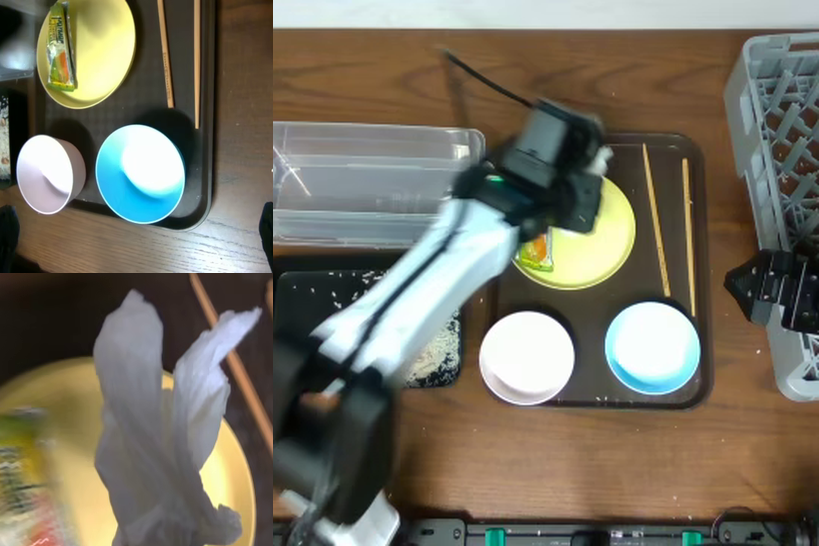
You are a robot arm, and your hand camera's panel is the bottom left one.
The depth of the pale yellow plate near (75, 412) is 217 millimeters.
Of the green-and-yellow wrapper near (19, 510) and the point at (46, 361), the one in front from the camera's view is the green-and-yellow wrapper near (19, 510).
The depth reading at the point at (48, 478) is 203 millimeters.
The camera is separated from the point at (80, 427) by 216 millimeters.
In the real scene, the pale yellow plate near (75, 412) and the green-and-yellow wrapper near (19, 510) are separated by 68 millimeters, point to point.
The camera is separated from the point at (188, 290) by 246 millimeters.
